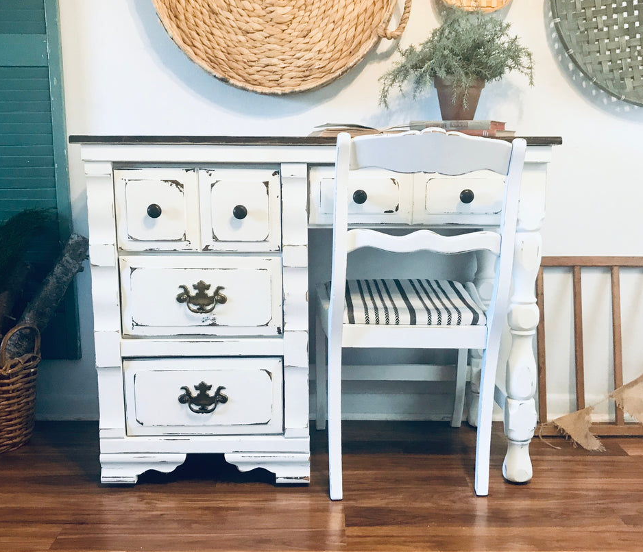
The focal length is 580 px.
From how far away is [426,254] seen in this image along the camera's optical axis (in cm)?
191

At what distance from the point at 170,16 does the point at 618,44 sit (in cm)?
134

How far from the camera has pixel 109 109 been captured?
1.81 m

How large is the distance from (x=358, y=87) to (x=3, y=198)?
116cm

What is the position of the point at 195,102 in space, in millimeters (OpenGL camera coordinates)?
(-393, 543, -1816)

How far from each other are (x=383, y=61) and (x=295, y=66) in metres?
0.27

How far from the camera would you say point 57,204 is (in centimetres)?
182

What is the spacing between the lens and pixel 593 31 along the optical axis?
5.75 feet

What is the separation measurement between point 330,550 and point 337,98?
50.6 inches

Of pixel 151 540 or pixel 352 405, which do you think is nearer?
pixel 151 540

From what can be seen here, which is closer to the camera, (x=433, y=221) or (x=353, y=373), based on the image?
(x=433, y=221)

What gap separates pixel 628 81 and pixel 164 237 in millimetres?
1451

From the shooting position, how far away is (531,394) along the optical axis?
1477 millimetres

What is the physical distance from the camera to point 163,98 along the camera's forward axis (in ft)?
5.94

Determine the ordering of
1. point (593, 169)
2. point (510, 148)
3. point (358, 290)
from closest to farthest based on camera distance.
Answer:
point (510, 148)
point (358, 290)
point (593, 169)

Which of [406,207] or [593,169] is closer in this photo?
[406,207]

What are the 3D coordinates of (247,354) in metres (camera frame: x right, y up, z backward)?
(-0.18, -0.20, -1.45)

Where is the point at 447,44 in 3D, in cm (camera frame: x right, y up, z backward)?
(34, 63, -158)

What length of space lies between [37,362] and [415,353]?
1179 millimetres

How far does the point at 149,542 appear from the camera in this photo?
1.28 metres

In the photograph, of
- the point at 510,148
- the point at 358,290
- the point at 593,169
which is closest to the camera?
the point at 510,148

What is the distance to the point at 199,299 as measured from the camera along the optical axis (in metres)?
1.43

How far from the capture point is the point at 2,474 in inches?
61.9
